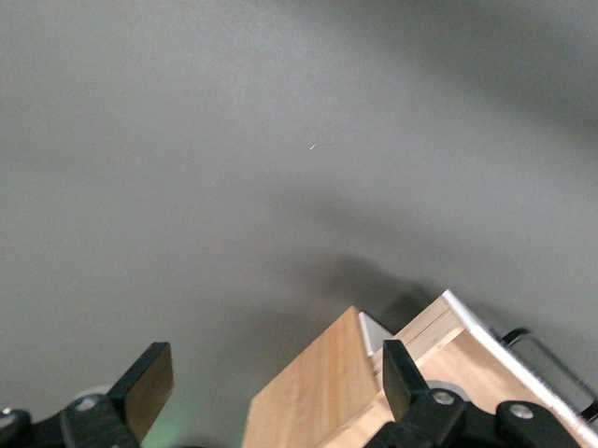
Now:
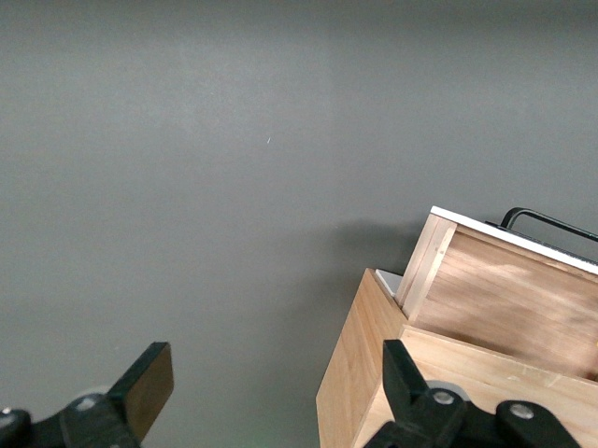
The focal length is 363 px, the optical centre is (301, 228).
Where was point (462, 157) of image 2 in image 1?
[489, 241]
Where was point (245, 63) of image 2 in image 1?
[322, 57]
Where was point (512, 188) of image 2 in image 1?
[521, 288]
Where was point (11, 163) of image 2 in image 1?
[29, 54]
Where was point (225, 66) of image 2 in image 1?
[300, 52]
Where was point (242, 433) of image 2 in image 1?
[169, 403]
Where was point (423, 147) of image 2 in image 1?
[459, 217]
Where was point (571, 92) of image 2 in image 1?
out of view
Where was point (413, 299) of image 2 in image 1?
hidden
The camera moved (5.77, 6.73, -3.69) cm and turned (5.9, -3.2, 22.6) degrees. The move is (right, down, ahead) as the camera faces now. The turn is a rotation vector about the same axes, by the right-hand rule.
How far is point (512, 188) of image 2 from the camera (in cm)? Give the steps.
In image 1: (521, 288)
Lens distortion: small
Corrected for the turn = (521, 288) rotated by (-5.9, 3.2, -22.6) degrees = (566, 231)
Parallax in x = 566 - 512 = 54 px
Pixels from centre = 566 - 301 = 265 px
Depth = (focal length * move right - pixels from centre * move ahead) / parallax = (363 * 5.77 - 265 * (-3.69)) / 54 = (2094.51 - (-977.85)) / 54 = 3072.36 / 54 = 56.9 cm
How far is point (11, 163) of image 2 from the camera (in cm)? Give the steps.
In image 1: (29, 54)
Lens distortion: small
Corrected for the turn = (29, 54) rotated by (-5.9, 3.2, -22.6) degrees = (31, 207)
Parallax in y = 207 - 163 = 44 px
Pixels from centre = 207 - 228 = -21 px
Depth = (focal length * move down - pixels from centre * move ahead) / parallax = (363 * 6.73 - (-21) * (-3.69)) / 44 = (2442.99 - 77.49) / 44 = 2365.5 / 44 = 53.8 cm
